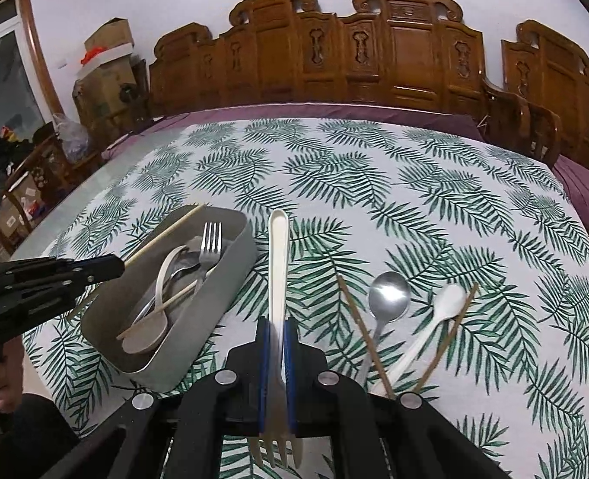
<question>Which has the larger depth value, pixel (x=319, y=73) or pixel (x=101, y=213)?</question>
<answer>Pixel (x=319, y=73).</answer>
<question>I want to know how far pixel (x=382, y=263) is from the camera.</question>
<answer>Roughly 28.5 cm.</answer>
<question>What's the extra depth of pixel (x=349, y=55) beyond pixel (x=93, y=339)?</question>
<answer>Roughly 83.5 cm.</answer>
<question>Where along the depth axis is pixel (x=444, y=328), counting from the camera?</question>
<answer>Roughly 21.7 cm.</answer>
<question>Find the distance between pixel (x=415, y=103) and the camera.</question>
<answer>Roughly 102.6 cm.</answer>
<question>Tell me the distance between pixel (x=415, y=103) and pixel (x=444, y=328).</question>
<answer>Roughly 115.8 cm.</answer>
